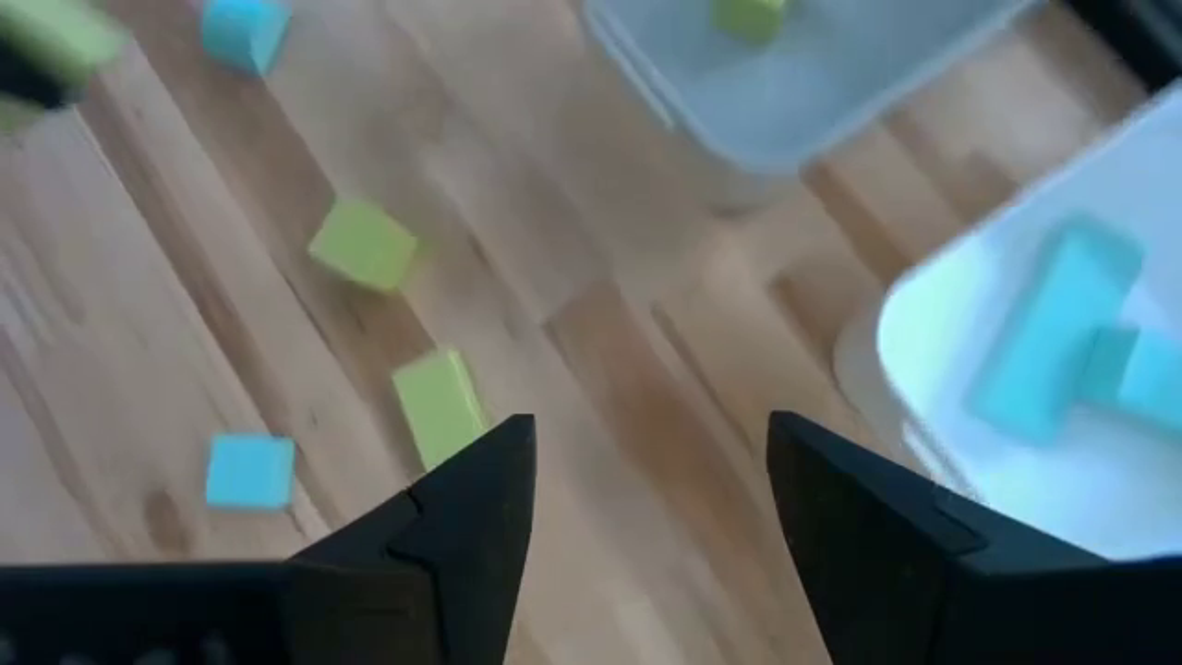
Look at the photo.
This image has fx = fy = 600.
From the camera's view, would pushing the yellow-green block near (433,381) on its right side make it slide toward the small teal block near (252,459)? -> Yes.
To bring the yellow-green block near (433,381) into the middle of the view after focusing on the small teal block near (252,459), should I tell the operator to pan right or left? -> Right.
